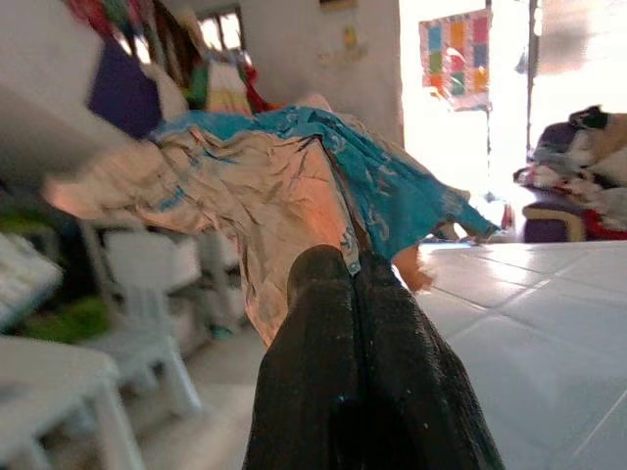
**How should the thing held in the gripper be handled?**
Grip it gently so it doesn't tear or snag.

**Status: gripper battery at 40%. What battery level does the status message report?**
The gripper battery is at 40%.

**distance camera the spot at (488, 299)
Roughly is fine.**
40 centimeters

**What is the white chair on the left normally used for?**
It is normally used for sitting on.

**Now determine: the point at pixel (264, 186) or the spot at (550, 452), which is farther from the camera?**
the spot at (550, 452)

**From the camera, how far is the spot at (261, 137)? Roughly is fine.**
14 centimeters

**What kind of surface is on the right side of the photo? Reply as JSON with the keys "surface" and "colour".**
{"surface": "tiled", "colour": "white"}

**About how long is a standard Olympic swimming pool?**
An Olympic swimming pool is 50 metres long.

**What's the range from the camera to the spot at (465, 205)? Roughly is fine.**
12 centimeters

